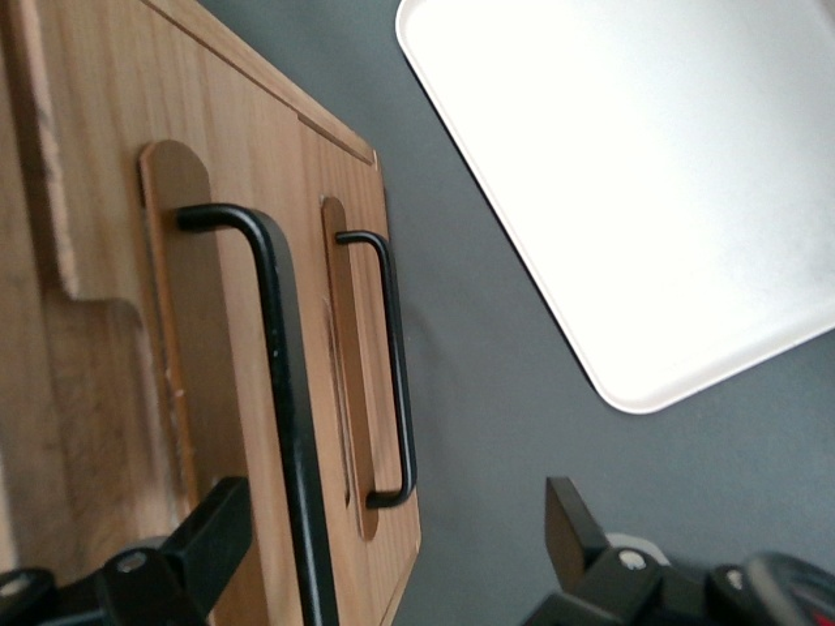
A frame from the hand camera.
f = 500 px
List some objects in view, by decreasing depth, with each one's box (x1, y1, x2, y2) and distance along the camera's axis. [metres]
1. white tray: [397, 0, 835, 413], 0.379 m
2. wooden cabinet: [0, 0, 420, 625], 0.126 m

